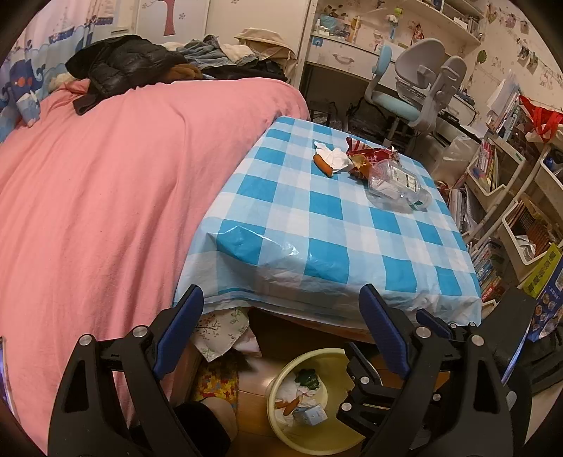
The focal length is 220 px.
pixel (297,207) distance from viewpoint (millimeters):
323
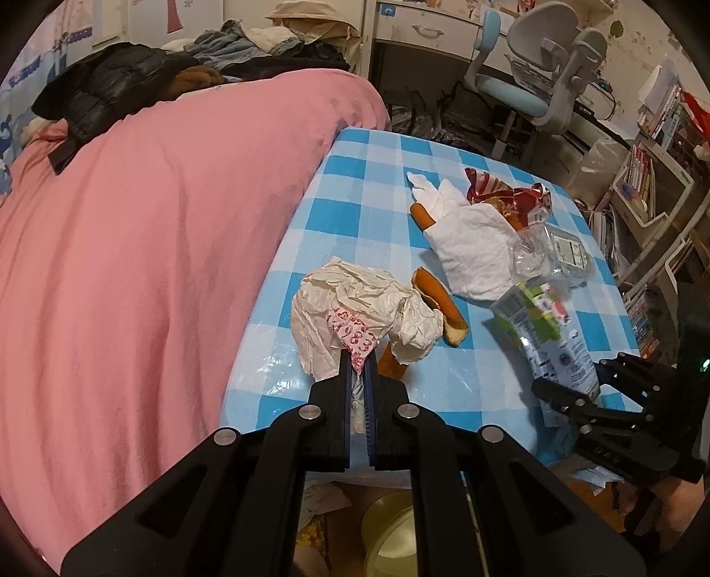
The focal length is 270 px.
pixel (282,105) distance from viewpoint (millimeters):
384
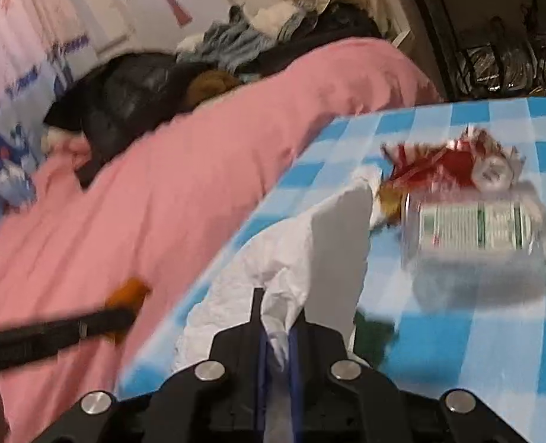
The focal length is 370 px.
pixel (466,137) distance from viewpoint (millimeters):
273
